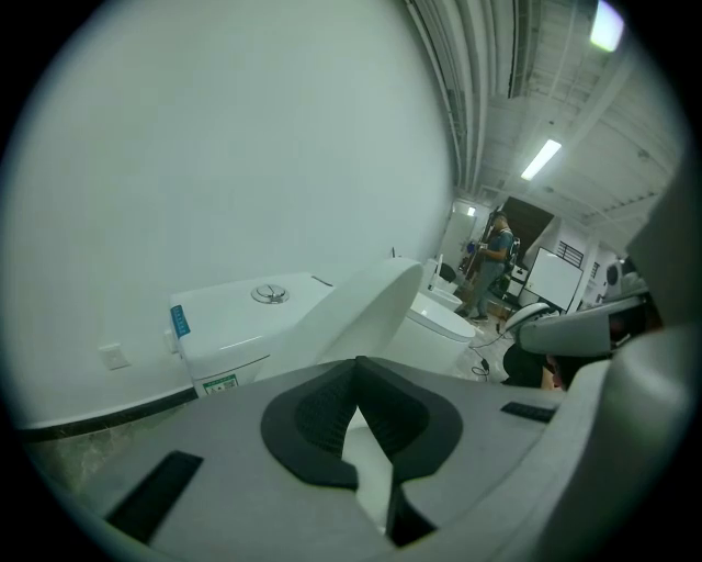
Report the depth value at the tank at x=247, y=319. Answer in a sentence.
The tank at x=247, y=319 appears at a camera distance of 8.2 inches.

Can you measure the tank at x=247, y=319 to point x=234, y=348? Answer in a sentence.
The segment joining the tank at x=247, y=319 and point x=234, y=348 has a length of 2.0 inches.

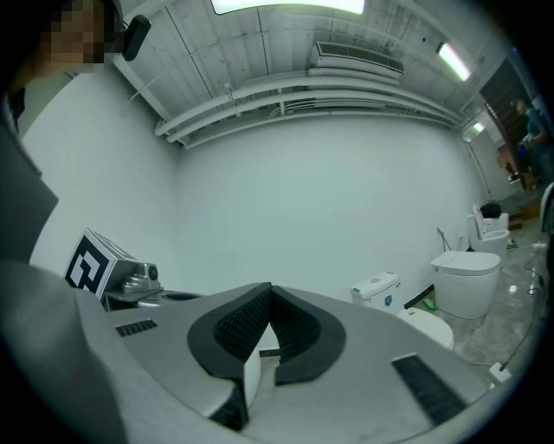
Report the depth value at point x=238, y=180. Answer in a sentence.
Point x=238, y=180 appears at a camera distance of 49.8 inches.

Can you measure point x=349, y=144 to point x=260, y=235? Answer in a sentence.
The segment joining point x=349, y=144 and point x=260, y=235 has a length of 55.5 inches.

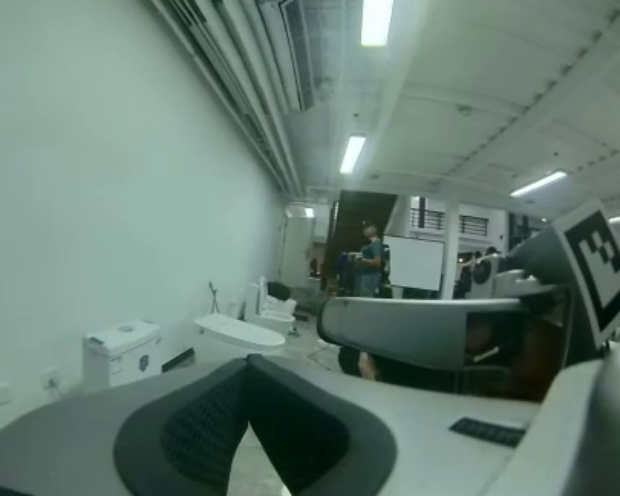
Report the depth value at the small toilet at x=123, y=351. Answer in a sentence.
The small toilet at x=123, y=351 appears at a camera distance of 23.7 inches.

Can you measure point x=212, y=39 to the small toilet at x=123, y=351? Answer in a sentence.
The segment joining point x=212, y=39 and the small toilet at x=123, y=351 has a length of 78.4 inches.

